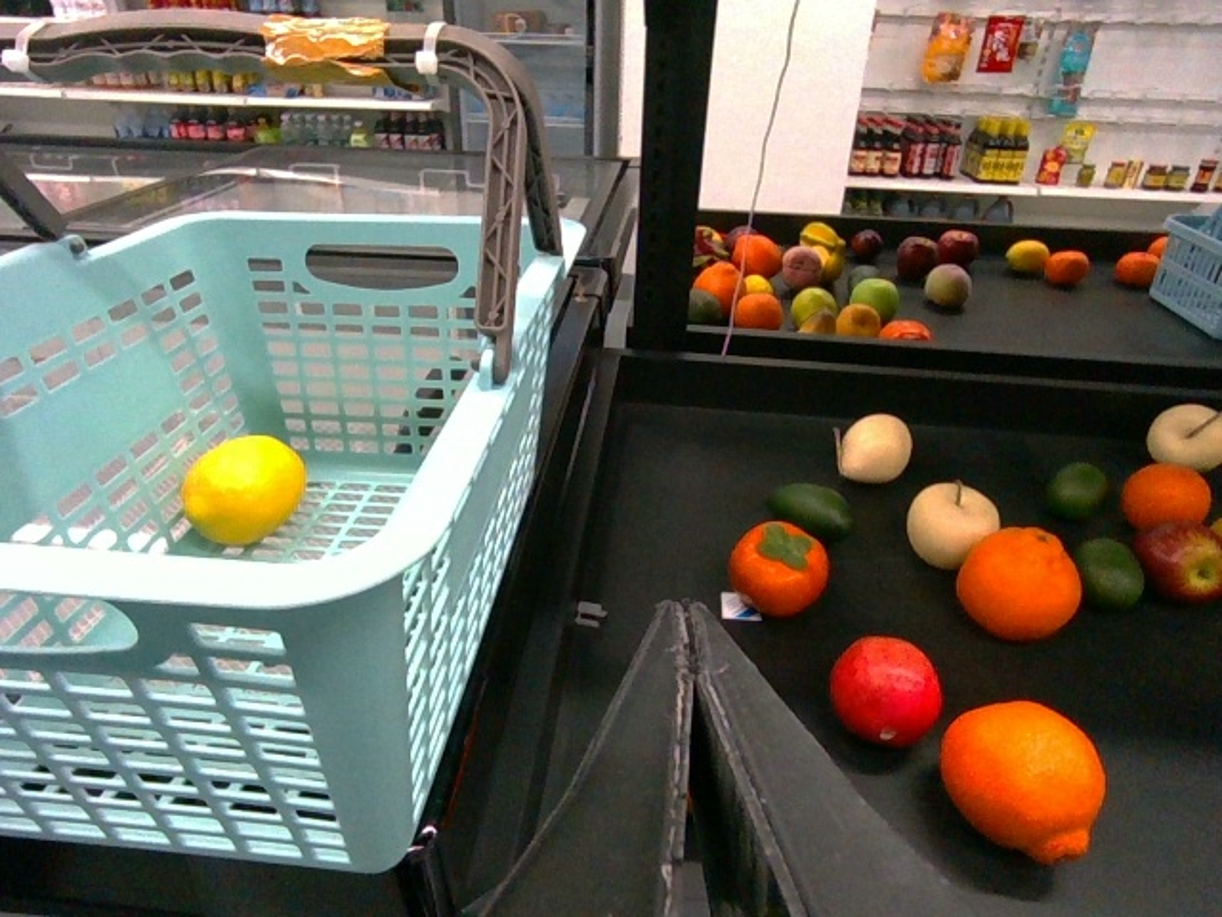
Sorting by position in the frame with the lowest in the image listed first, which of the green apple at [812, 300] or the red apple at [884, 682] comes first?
the red apple
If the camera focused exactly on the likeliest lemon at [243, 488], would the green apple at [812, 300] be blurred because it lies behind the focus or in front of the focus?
behind the focus
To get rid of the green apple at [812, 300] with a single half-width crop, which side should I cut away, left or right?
right
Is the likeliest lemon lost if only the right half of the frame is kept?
yes
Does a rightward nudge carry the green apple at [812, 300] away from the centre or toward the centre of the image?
away from the centre
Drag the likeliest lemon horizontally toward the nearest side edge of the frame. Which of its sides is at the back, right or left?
right
